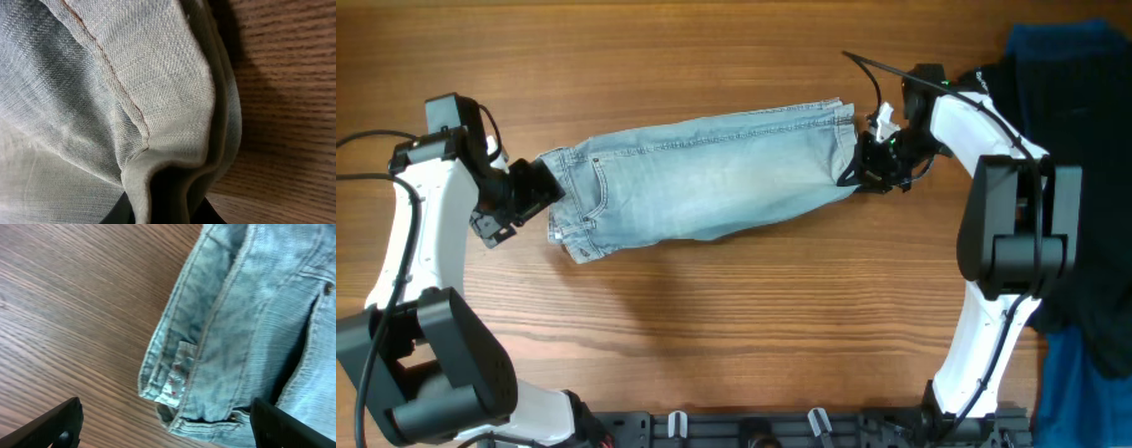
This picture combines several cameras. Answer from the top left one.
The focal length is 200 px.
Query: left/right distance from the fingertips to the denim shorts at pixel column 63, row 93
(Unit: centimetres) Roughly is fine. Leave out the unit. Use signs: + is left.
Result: 5
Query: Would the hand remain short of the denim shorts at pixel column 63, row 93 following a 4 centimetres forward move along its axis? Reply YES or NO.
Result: NO
